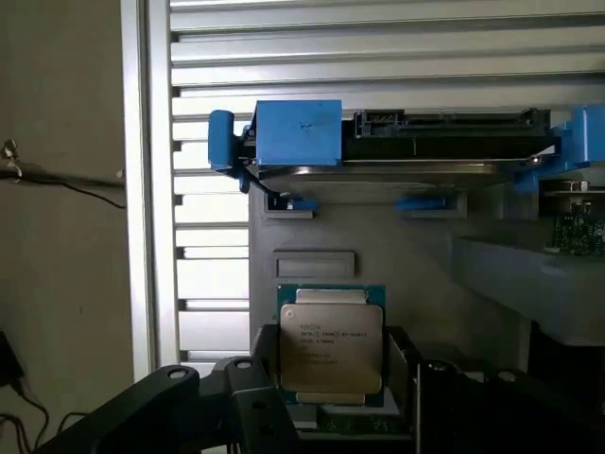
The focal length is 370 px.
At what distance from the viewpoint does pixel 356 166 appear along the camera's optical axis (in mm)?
117

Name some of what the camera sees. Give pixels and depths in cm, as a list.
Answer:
- grey holder (415, 273): 26.3 cm
- hard drive (444, 141): 11.3 cm
- cpu (331, 335): 14.0 cm

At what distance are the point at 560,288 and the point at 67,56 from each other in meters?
1.40

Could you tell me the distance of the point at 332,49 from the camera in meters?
0.27

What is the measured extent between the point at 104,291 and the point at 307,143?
122.4cm

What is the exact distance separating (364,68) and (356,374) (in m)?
0.21

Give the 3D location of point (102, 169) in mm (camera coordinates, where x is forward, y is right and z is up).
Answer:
(1131, -611, 188)

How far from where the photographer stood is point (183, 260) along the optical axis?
0.28m

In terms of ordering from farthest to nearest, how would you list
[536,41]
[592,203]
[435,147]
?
[536,41] > [592,203] > [435,147]

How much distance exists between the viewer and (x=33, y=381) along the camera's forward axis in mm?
1182

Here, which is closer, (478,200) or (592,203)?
(592,203)

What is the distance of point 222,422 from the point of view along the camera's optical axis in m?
0.10

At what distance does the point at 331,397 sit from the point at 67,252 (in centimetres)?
125.8

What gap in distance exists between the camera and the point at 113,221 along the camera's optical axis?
3.722 feet

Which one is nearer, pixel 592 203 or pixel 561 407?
pixel 561 407

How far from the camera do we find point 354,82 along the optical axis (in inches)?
10.50

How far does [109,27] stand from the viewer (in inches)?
43.80

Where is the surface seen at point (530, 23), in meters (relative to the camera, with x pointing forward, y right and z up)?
(0.257, 0.160, 0.146)
